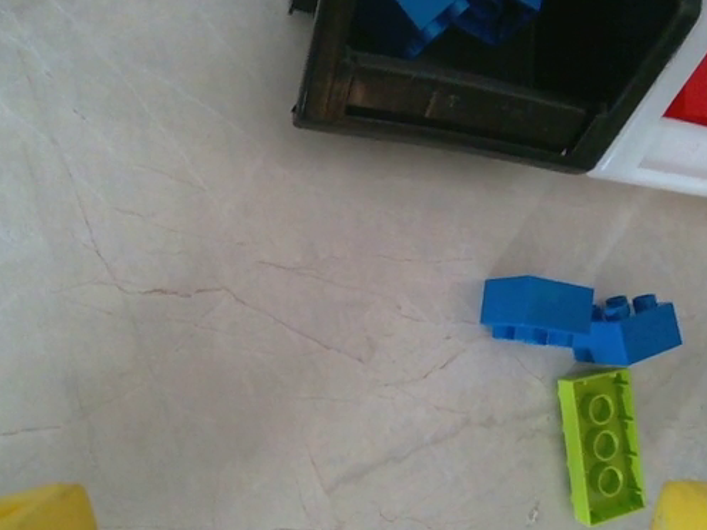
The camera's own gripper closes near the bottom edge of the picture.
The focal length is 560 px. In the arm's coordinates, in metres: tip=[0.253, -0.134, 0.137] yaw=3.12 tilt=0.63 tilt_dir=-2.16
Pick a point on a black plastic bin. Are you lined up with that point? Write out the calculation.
Black plastic bin: at (544, 99)
Where the gripper would land if lowered straight down: (250, 418)
Error right in the image ≈ 0.094 m
Error up in the image ≈ 0.113 m
Image right, in the arm's axes = (cos(yaw), sin(yaw)) = (cos(3.12), sin(3.12)) = (-1.000, 0.022)
Image up, in the arm's axes = (-sin(yaw), cos(yaw)) = (-0.022, -1.000)
Move = error right × image right + error up × image up = 0.094 × (-1.000, 0.022) + 0.113 × (-0.022, -1.000) = (-0.096, -0.111) m
Target = tip + move = (0.253, -0.134) + (-0.096, -0.111) = (0.157, -0.245) m
Length of the move = √((-0.096)² + (-0.111)²) = 0.147 m
Lined up (within 0.02 m)? 0.147 ≥ 0.02, so no
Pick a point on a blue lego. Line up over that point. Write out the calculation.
Blue lego: at (623, 338)
Where the gripper would land if lowered straight down: (250, 418)
Error right in the image ≈ 0.141 m
Error up in the image ≈ 0.029 m
Image right, in the arm's axes = (cos(yaw), sin(yaw)) = (cos(3.12), sin(3.12)) = (-1.000, 0.022)
Image up, in the arm's axes = (-sin(yaw), cos(yaw)) = (-0.022, -1.000)
Move = error right × image right + error up × image up = 0.141 × (-1.000, 0.022) + 0.029 × (-0.022, -1.000) = (-0.142, -0.026) m
Target = tip + move = (0.253, -0.134) + (-0.142, -0.026) = (0.111, -0.160) m
Length of the move = √((-0.142)² + (-0.026)²) = 0.144 m
Lined up before moving (within 0.02 m)? 0.144 ≥ 0.02, so no
